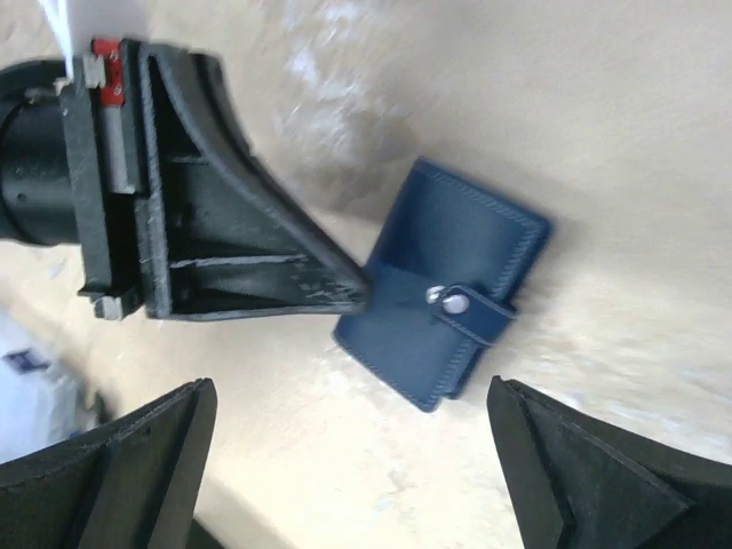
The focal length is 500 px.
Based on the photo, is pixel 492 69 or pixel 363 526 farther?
pixel 363 526

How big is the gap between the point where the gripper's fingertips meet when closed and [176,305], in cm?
8.6

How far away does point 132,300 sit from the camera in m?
0.181

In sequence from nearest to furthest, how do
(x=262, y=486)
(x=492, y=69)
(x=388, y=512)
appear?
1. (x=492, y=69)
2. (x=388, y=512)
3. (x=262, y=486)

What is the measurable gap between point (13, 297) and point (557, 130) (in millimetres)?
504

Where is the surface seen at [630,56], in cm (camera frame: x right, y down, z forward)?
(11.3, -9.3, 21.3)

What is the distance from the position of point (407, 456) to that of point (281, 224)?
0.159 meters

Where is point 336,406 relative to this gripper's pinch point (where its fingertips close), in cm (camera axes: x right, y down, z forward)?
(-1.3, 4.2, 15.2)

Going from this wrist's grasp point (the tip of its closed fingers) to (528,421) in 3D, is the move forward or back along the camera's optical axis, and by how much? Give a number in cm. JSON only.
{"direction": "back", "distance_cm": 2.9}

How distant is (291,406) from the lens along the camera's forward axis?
1.030 feet

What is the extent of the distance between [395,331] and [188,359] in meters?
0.184

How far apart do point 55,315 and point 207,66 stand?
35.0 centimetres

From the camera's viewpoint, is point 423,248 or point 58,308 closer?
point 423,248

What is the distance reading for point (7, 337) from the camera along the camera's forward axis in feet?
1.404

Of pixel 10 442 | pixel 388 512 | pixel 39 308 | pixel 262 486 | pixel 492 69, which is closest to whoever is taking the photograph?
pixel 492 69

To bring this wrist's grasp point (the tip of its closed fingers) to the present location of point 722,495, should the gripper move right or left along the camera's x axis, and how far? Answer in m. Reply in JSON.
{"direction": "right", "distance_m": 0.045}

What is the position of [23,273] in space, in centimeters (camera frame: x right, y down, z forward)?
(-32.5, -0.1, 46.1)

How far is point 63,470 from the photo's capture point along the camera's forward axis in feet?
0.246

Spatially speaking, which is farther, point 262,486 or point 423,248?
point 262,486

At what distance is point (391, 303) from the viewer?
0.248 meters

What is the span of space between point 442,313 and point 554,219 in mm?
69

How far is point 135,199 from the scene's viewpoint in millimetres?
177

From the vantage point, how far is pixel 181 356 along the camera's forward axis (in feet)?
1.184

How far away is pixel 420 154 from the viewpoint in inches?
10.32

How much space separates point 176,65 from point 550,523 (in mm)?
172

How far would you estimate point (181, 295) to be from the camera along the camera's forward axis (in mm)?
193

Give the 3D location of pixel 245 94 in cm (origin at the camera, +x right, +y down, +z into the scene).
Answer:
(-7.7, -11.5, 31.6)
